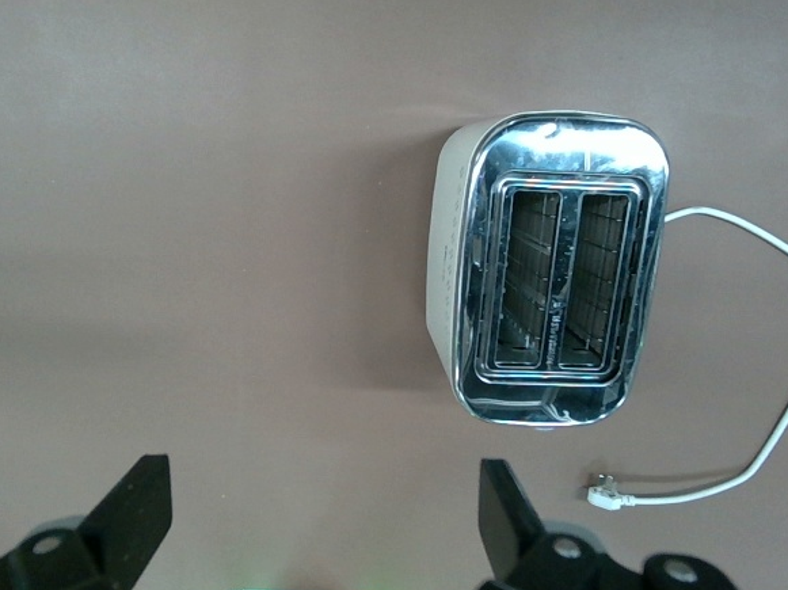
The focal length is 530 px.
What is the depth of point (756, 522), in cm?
67.4
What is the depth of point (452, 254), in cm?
42.6
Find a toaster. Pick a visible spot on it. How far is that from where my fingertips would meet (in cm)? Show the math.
Where the fingertips would meet: at (329, 470), depth ≈ 16.4 cm
Toaster: at (554, 284), depth ≈ 39.9 cm
Forward = object depth - fingertip depth = 39.9 - 16.4 = 23.5 cm
Right of the fingertips ≈ 15.5 cm
Down from the fingertips ≈ -5.6 cm
Straight-line distance = √(forward² + right² + down²) = √(23.5² + 15.5² + (-5.6)²) = 28.7 cm
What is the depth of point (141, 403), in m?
0.609
